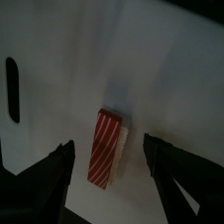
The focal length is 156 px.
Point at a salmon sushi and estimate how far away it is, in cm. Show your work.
Pixel: (108, 147)
Edge pixels: (92, 146), (121, 152)
Apparent span = √((121 − 92)² + (152 − 146)²) = 30 px
Real span ≈ 3.6 cm
Distance from the camera = focal length × real span / apparent span = 156 × 3.6 / 30 = 18.7 cm
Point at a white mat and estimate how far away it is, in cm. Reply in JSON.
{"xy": [172, 69], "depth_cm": 16.7}
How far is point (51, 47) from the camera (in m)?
0.203
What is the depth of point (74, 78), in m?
0.208
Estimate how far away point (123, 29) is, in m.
0.169
